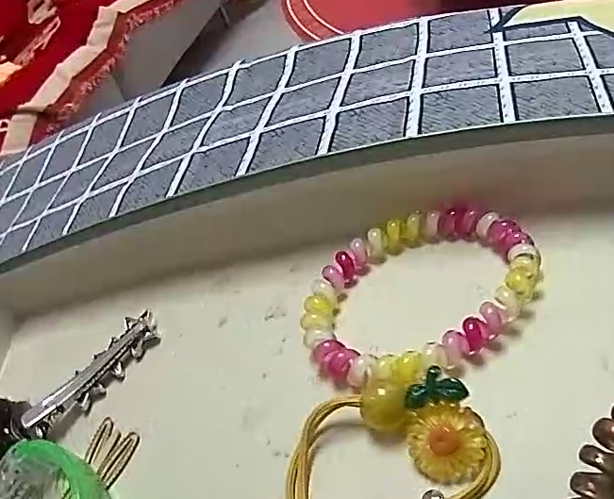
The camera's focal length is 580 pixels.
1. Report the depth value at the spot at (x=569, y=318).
14.6 cm
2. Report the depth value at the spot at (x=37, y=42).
142.3 cm
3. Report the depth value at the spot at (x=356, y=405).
14.8 cm
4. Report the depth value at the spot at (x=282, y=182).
19.0 cm
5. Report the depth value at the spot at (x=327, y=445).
14.8 cm
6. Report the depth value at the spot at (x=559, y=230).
16.8 cm
